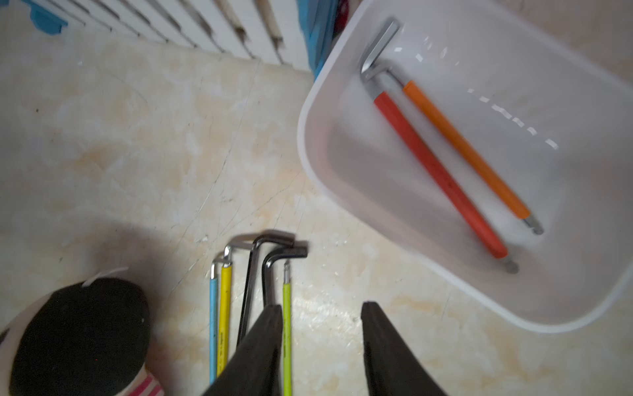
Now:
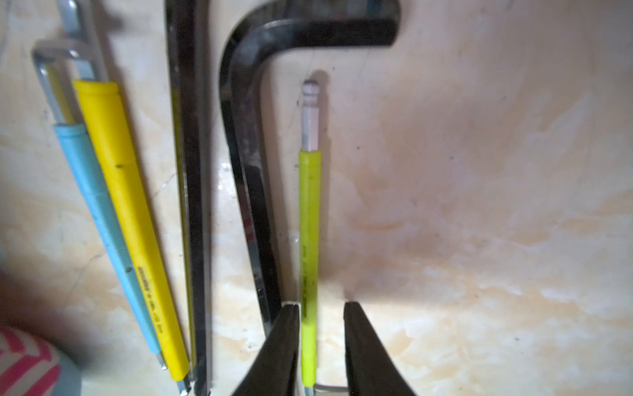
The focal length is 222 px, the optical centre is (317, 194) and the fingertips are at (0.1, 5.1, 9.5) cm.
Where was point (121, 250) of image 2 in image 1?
[215, 325]
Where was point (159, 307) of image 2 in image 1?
[223, 355]
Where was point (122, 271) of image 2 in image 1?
[212, 335]
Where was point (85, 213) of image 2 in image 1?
[205, 309]
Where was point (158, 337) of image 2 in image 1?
[217, 373]
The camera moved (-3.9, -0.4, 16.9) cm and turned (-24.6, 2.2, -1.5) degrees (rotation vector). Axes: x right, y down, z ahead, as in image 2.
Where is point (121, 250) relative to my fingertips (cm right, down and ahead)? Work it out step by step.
Match in image 1: (215, 325)
Lens distortion: small
With the camera's turn undone = (215, 325) rotated by (24.6, -2.2, 1.5) degrees = (217, 216)
Disparity in x = 217 − 121 = 96 px
Pixels from centre = 217 − 317 = -100 px
Depth = (focal length × move right − pixels from centre × move ahead) ÷ disparity = (222 × (-3.9) − (-100) × 16.9) ÷ 96 = (-865.8 − (-1690)) ÷ 96 = 824.2 ÷ 96 = 8.6 cm
Right of the camera ≈ -7.6 cm
Down from the camera ≈ 2.0 cm
From the fingertips = (right, down, depth) − fingertips = (-7.6, 2.0, 8.6) − (0.1, 5.1, 9.5) = (-7.7, -3.1, -0.9) cm
Between the fingers? no
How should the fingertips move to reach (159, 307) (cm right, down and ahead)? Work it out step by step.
Match in image 1: (223, 355)
Lens distortion: small, but non-square pixels can throw off triangulation
Depth by eye ≈ 9.9 cm
Right of the camera ≈ -7.1 cm
Down from the camera ≈ 4.7 cm
From the fingertips = (right, down, depth) − fingertips = (-7.1, 4.7, 9.9) − (0.1, 5.1, 9.5) = (-7.2, -0.4, 0.4) cm
Between the fingers? no
